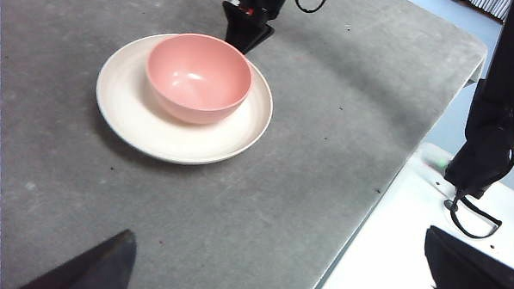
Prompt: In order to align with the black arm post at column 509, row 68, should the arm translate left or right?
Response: Right

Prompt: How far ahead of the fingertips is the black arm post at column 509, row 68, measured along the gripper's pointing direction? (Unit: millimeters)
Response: 348 mm

